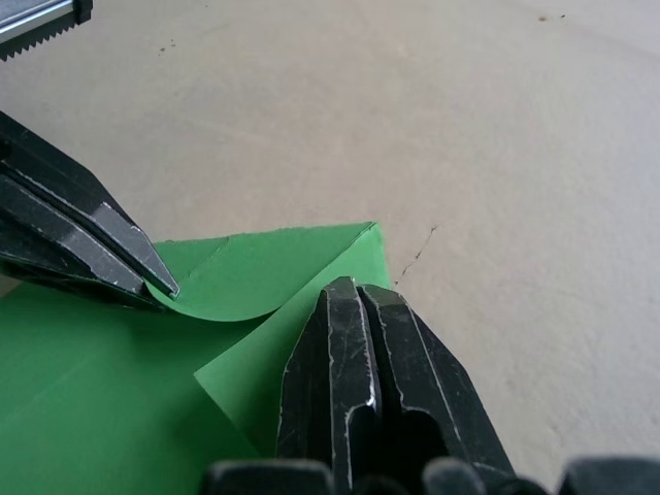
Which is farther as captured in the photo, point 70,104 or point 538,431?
point 70,104

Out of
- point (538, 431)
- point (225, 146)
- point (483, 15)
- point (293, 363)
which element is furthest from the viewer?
point (483, 15)

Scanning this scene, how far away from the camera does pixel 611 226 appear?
12.3cm

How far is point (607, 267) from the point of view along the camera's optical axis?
115 millimetres

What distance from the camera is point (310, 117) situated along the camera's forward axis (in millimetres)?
157

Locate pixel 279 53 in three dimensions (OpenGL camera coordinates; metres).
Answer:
(-0.023, 0.086, -0.180)

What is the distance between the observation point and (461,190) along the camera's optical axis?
0.437 ft

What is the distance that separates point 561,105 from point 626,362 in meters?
0.099

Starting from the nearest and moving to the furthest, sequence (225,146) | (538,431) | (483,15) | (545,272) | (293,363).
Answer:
(293,363), (538,431), (545,272), (225,146), (483,15)

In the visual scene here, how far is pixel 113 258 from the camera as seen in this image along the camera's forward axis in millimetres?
100

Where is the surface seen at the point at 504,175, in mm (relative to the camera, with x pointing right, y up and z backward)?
(59, 23, -136)

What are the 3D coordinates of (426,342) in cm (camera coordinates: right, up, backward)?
(1.7, -1.7, -7.0)

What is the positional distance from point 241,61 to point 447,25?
9.6 centimetres

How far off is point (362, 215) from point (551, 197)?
6.1 centimetres

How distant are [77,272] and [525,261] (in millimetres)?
120

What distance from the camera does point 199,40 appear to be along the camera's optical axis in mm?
189

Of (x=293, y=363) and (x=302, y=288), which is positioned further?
(x=302, y=288)

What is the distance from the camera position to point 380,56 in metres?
0.176

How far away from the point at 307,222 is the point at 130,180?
67mm

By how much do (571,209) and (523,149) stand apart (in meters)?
0.029

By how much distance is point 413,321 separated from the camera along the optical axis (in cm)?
7.4

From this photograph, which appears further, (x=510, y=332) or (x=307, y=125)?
(x=307, y=125)

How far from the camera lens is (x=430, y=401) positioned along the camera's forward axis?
5.9 centimetres
